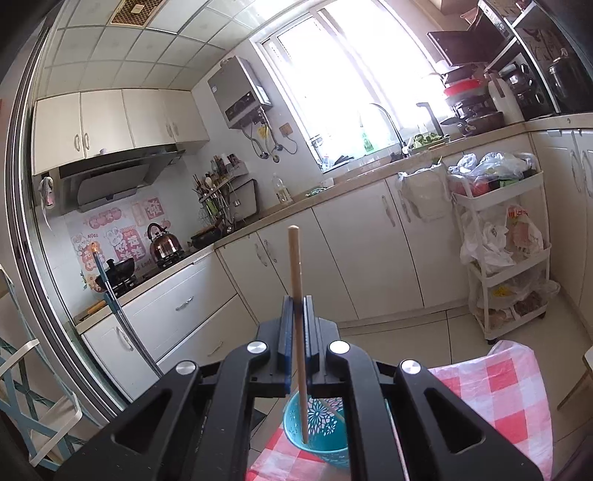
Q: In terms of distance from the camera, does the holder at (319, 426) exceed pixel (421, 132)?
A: no
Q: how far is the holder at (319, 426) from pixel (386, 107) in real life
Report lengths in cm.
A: Estimated: 164.1 cm.
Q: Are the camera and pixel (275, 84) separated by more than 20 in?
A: yes
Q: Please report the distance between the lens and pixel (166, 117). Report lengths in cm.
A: Approximately 143.3 cm.
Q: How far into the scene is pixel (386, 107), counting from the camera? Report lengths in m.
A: Looks like 1.232 m.
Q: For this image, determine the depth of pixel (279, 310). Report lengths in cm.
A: Around 144.7 cm.
